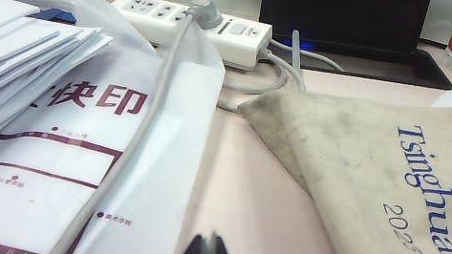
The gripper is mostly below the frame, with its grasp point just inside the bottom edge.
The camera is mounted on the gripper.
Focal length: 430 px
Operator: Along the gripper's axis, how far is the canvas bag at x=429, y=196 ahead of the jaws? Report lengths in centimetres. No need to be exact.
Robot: 16 cm
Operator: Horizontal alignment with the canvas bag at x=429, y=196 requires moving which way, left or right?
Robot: right
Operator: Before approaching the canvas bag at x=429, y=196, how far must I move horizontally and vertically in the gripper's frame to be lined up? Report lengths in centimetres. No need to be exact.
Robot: right: 13 cm and down: 14 cm
